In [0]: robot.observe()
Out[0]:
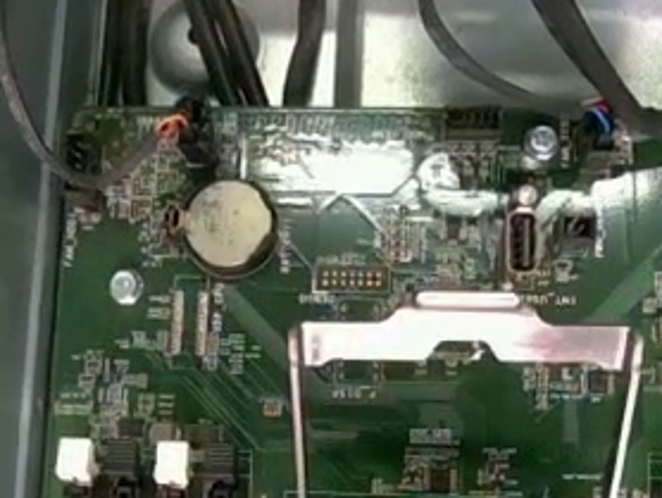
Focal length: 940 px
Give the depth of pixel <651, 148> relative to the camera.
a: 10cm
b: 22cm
b
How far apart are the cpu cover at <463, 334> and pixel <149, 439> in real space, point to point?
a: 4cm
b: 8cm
b
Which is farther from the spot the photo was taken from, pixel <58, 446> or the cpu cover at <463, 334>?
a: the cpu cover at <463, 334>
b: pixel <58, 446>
b
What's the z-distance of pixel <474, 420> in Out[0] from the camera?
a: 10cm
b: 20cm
b
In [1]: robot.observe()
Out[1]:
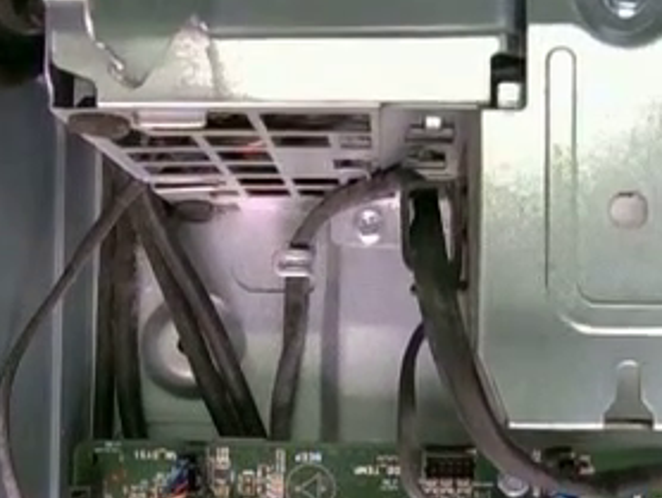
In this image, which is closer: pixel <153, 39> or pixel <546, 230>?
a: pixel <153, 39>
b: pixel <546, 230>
a
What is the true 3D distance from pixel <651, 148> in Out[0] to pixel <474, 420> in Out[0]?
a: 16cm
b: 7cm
b
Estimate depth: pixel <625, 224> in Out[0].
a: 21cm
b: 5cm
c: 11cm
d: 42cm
a
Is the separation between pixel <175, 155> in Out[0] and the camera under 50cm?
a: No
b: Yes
b
